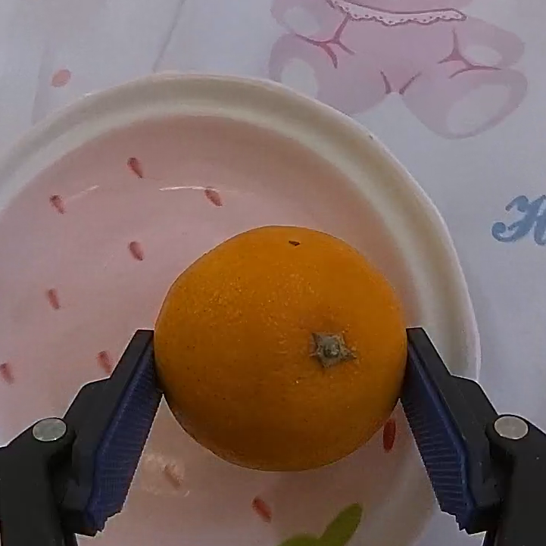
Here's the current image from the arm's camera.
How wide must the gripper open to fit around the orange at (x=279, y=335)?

5.9cm

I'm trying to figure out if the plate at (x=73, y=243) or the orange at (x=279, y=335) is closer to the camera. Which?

the orange

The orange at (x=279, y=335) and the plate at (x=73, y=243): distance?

11.4cm

